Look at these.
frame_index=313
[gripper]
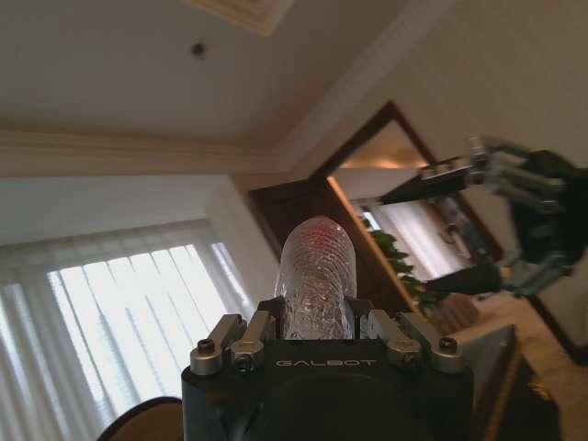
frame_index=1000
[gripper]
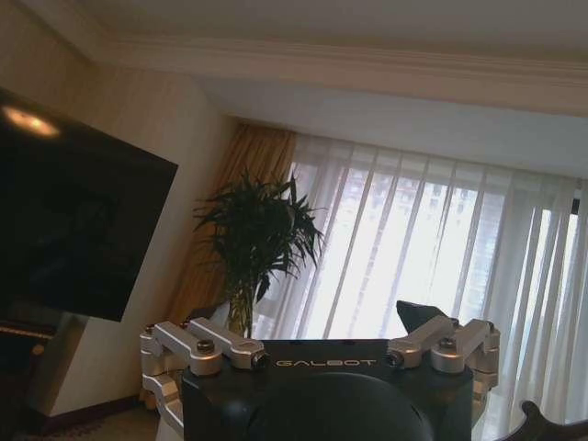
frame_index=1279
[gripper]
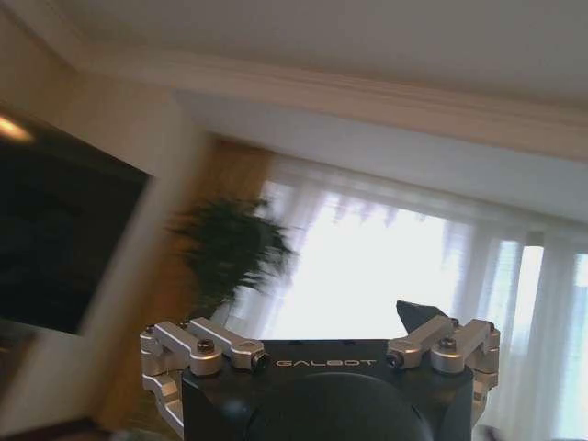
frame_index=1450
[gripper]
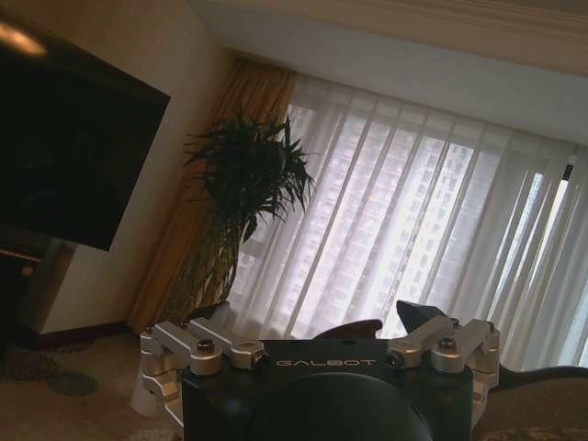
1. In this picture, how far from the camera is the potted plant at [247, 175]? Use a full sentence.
The distance between the lens and the potted plant at [247, 175] is 192 cm.
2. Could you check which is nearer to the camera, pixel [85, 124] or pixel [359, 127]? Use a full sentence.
Of pixel [85, 124] and pixel [359, 127], the lower depth value goes to pixel [85, 124].
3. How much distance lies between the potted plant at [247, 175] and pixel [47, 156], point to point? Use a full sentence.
The Euclidean distance from the potted plant at [247, 175] to pixel [47, 156] measures 95 cm.
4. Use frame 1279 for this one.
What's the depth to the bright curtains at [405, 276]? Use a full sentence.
In camera coordinates, the bright curtains at [405, 276] have a depth of 251 cm.
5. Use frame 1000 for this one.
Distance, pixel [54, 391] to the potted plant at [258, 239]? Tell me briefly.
Straight-line distance, pixel [54, 391] to the potted plant at [258, 239]: 142 cm.
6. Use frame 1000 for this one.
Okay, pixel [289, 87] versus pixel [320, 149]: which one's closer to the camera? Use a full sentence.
Out of pixel [289, 87] and pixel [320, 149], closest to the camera is pixel [289, 87].
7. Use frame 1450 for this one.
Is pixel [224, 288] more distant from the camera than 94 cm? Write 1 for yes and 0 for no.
1
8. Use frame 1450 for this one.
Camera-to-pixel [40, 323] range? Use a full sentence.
Seen from the camera, pixel [40, 323] lies at a depth of 207 cm.
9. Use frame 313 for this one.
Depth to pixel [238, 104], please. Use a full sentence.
The scene depth at pixel [238, 104] is 237 cm.
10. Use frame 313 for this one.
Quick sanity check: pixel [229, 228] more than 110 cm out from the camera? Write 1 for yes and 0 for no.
1
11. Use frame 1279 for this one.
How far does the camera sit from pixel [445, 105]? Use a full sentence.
Looking through the camera, pixel [445, 105] is about 185 cm away.
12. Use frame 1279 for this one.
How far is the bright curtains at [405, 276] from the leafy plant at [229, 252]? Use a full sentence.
The straight-line distance between the bright curtains at [405, 276] and the leafy plant at [229, 252] is 128 cm.
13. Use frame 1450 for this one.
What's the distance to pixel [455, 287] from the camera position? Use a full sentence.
From the lens, pixel [455, 287] is about 236 cm away.
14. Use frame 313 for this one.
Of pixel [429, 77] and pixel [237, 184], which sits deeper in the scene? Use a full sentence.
Of pixel [429, 77] and pixel [237, 184], the more remote from the camera is pixel [237, 184].
